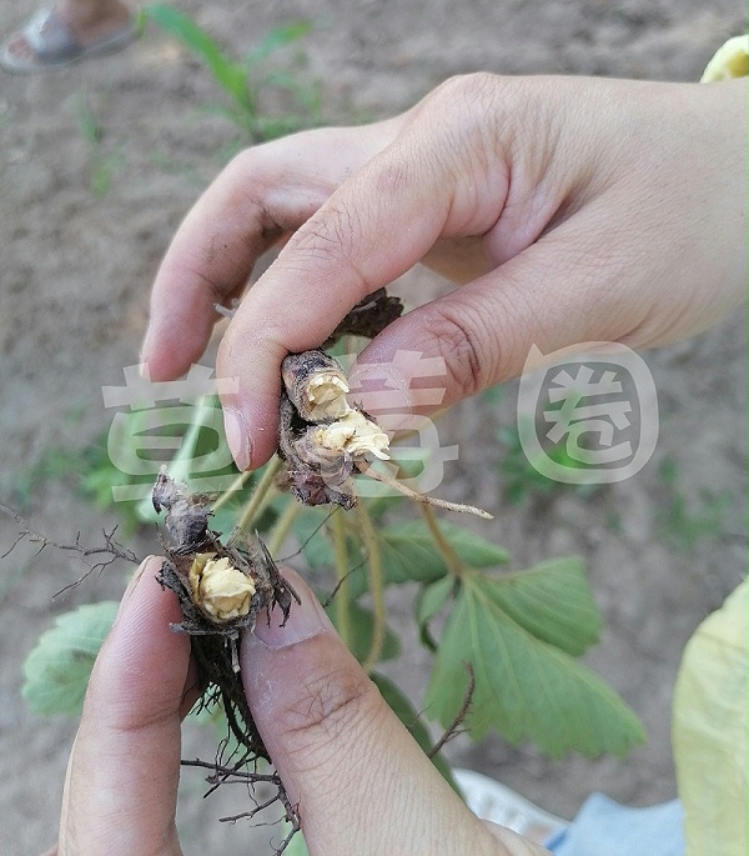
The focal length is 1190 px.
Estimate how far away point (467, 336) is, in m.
0.441
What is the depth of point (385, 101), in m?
0.873
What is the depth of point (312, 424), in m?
0.411
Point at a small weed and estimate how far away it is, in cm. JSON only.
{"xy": [249, 75], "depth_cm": 87.3}
